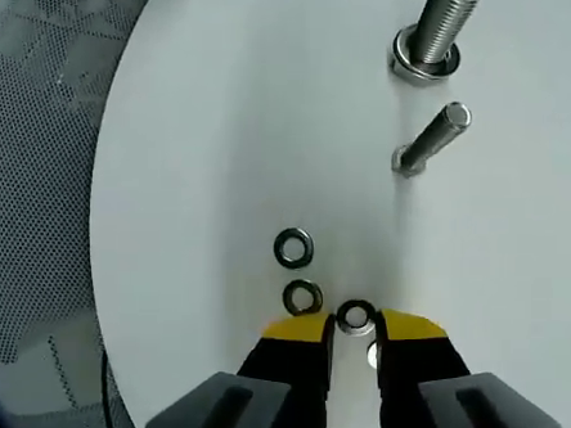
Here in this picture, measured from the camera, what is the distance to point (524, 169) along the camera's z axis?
0.107 metres

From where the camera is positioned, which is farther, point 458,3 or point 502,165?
point 502,165

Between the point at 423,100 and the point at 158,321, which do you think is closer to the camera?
the point at 423,100

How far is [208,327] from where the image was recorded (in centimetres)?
13.6

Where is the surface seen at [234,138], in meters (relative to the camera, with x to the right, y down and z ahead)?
(-0.028, -0.039, 0.138)

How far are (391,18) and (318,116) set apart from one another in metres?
0.084

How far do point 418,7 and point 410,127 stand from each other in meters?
0.094

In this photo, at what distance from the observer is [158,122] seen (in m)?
0.150

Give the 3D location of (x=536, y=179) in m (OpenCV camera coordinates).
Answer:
(0.141, -0.017, 0.104)

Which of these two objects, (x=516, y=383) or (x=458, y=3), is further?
(x=516, y=383)

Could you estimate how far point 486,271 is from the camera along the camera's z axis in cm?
10.9

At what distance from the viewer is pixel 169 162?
146mm

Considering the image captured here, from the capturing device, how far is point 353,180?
12.5 centimetres

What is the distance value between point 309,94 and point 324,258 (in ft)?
0.276

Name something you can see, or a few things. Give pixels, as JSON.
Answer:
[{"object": "mesh chair", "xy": [17, 144]}]

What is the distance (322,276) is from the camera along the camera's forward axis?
0.413ft

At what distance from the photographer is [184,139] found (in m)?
0.145

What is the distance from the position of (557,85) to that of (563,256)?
12.2 centimetres
